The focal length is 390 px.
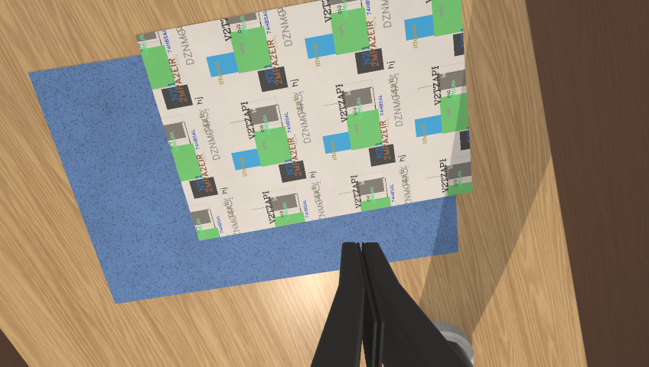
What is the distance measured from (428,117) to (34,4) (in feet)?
1.225

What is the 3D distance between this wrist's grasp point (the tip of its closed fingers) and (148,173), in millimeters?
335

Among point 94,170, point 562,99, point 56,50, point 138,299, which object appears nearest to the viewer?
point 56,50

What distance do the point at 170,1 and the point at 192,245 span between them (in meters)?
0.241

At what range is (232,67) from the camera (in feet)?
1.192

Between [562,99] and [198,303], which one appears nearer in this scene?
[198,303]

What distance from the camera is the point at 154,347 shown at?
459 millimetres

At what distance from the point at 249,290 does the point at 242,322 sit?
0.044 m

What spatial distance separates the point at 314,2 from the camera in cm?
34.9

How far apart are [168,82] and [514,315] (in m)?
0.463

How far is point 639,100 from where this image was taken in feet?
4.142

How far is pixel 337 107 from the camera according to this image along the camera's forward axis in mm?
378

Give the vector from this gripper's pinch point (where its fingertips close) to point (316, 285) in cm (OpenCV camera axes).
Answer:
(-2.0, 9.1, 32.4)

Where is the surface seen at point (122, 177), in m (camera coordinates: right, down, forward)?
(-0.204, -0.006, 0.393)

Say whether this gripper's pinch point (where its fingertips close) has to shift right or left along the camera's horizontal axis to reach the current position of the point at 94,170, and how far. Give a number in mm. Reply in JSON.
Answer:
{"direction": "left", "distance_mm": 241}

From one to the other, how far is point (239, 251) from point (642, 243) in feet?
5.325

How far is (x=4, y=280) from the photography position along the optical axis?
0.424m

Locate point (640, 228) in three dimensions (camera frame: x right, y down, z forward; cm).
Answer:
(115.2, 16.6, 141.0)

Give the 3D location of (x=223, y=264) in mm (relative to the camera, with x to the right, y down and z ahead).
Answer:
(-111, 89, 427)

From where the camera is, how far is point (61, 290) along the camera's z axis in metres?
0.431

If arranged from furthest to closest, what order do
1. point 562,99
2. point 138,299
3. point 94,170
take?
point 562,99
point 138,299
point 94,170

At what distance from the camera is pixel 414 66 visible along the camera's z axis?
1.211 ft

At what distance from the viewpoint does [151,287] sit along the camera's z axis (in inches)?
17.04

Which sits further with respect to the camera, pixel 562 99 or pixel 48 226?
pixel 562 99

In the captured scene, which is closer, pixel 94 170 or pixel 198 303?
pixel 94 170

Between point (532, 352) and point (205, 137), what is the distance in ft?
1.529

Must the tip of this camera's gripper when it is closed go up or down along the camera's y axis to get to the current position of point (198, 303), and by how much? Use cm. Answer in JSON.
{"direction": "down", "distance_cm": 11.2}
